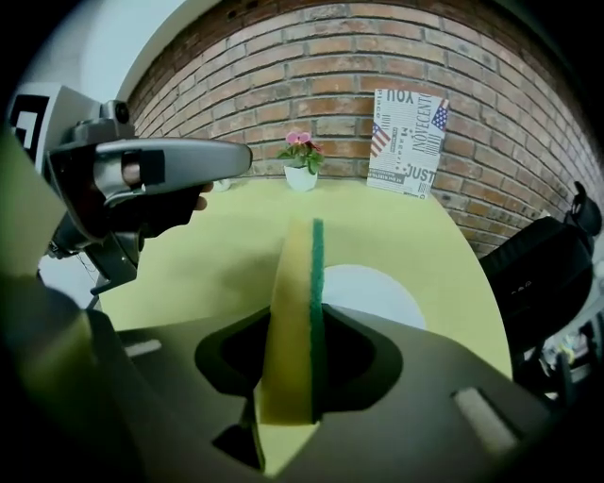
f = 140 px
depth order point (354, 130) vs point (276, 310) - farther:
Point (354, 130)
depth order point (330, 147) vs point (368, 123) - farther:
Point (330, 147)
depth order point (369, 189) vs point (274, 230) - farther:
Point (369, 189)
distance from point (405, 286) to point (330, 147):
39.5 centimeters
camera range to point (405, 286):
15.4 centimeters
